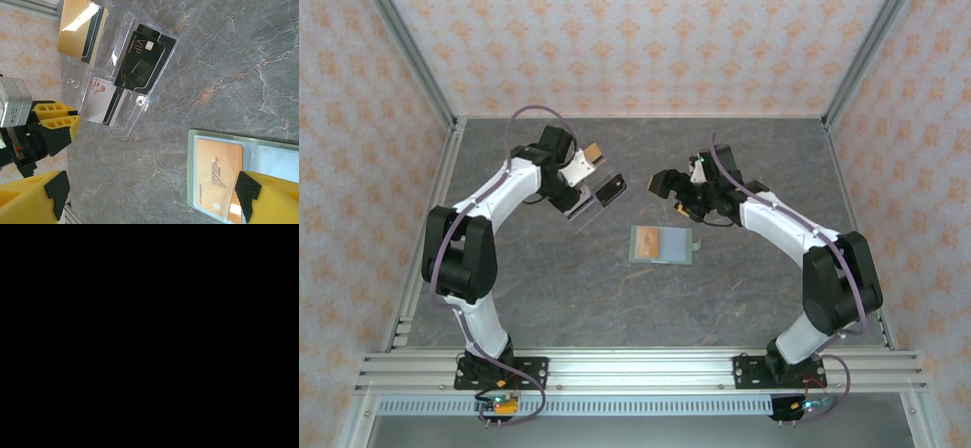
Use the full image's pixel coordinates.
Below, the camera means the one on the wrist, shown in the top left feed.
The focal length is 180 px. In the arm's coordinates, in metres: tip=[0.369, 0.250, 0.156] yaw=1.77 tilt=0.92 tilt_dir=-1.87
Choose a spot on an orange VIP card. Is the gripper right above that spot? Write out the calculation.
Orange VIP card: at (217, 175)
Spot straight below the gripper: (254, 140)
Offset right in the image ≈ -0.035 m
Offset up in the image ≈ -0.046 m
Image right, in the arm's axes = (cos(yaw), sin(yaw)) = (cos(1.77), sin(1.77)) = (-0.198, 0.980)
Image up, in the arm's axes = (-sin(yaw), cos(yaw)) = (-0.980, -0.198)
Move = offset right × image right + offset up × image up = -0.035 × (-0.198, 0.980) + (-0.046) × (-0.980, -0.198) = (0.052, -0.025) m
New position = tip + move = (0.369, 0.250) + (0.052, -0.025) = (0.421, 0.225) m
Length of the move = √(0.052² + (-0.025)²) = 0.058 m
Lined up (within 0.02 m)? 0.058 ≥ 0.02, so no
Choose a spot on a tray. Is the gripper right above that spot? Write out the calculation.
Tray: at (133, 119)
Spot straight below the gripper: (254, 140)
Offset right in the image ≈ -0.199 m
Offset up in the image ≈ 0.004 m
Image right, in the arm's axes = (cos(yaw), sin(yaw)) = (cos(1.77), sin(1.77)) = (-0.198, 0.980)
Image up, in the arm's axes = (-sin(yaw), cos(yaw)) = (-0.980, -0.198)
Move = offset right × image right + offset up × image up = -0.199 × (-0.198, 0.980) + 0.004 × (-0.980, -0.198) = (0.035, -0.196) m
New position = tip + move = (0.369, 0.250) + (0.035, -0.196) = (0.404, 0.054) m
Length of the move = √(0.035² + (-0.196)²) = 0.199 m
Lined up (within 0.02 m)? 0.199 ≥ 0.02, so no
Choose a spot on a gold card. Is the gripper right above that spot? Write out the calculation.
Gold card: at (79, 30)
Spot straight below the gripper: (254, 140)
Offset right in the image ≈ -0.194 m
Offset up in the image ≈ 0.137 m
Image right, in the arm's axes = (cos(yaw), sin(yaw)) = (cos(1.77), sin(1.77)) = (-0.198, 0.980)
Image up, in the arm's axes = (-sin(yaw), cos(yaw)) = (-0.980, -0.198)
Move = offset right × image right + offset up × image up = -0.194 × (-0.198, 0.980) + 0.137 × (-0.980, -0.198) = (-0.096, -0.217) m
New position = tip + move = (0.369, 0.250) + (-0.096, -0.217) = (0.273, 0.033) m
Length of the move = √((-0.096)² + (-0.217)²) = 0.237 m
Lined up (within 0.02 m)? 0.237 ≥ 0.02, so no
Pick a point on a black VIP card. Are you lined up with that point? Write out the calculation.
Black VIP card: at (142, 60)
Spot straight below the gripper: (254, 140)
Offset right in the image ≈ -0.133 m
Offset up in the image ≈ 0.094 m
Image right, in the arm's axes = (cos(yaw), sin(yaw)) = (cos(1.77), sin(1.77)) = (-0.198, 0.980)
Image up, in the arm's axes = (-sin(yaw), cos(yaw)) = (-0.980, -0.198)
Move = offset right × image right + offset up × image up = -0.133 × (-0.198, 0.980) + 0.094 × (-0.980, -0.198) = (-0.066, -0.149) m
New position = tip + move = (0.369, 0.250) + (-0.066, -0.149) = (0.303, 0.101) m
Length of the move = √((-0.066)² + (-0.149)²) = 0.163 m
Lined up (within 0.02 m)? 0.163 ≥ 0.02, so no
